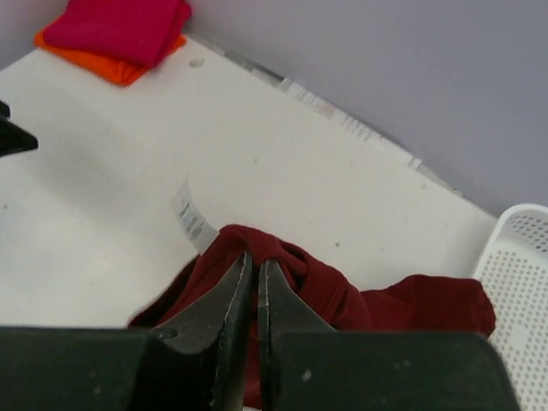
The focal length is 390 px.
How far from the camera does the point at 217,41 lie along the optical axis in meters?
0.847

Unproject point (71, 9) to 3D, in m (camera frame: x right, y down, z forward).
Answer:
(-0.403, -0.390, 0.773)

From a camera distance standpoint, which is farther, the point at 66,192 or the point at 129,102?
the point at 129,102

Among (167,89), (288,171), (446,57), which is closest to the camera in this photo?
(446,57)

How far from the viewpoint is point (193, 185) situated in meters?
0.654

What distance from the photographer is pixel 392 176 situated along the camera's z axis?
70.0cm

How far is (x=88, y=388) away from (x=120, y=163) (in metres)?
0.681

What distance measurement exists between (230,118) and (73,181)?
0.972ft

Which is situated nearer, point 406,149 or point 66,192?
point 66,192

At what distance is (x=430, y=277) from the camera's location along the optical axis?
53.6cm

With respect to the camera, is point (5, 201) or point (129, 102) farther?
point (129, 102)

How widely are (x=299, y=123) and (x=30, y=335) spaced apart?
0.733 meters

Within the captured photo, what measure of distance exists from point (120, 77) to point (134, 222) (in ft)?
1.009

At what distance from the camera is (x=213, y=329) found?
0.077 meters

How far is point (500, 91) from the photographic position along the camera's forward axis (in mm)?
565

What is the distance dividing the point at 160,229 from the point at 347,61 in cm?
43.5

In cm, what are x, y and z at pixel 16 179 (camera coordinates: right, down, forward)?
(-42.5, -4.3, 63.1)

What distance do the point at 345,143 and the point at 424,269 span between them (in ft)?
0.887

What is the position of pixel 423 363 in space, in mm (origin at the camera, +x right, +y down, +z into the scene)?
(12, 13, 31)

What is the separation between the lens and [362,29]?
2.073ft

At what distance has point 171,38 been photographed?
0.774 metres

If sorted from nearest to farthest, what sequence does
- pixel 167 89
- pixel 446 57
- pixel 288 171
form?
pixel 446 57 → pixel 288 171 → pixel 167 89

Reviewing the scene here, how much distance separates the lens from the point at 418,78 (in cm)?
63.1
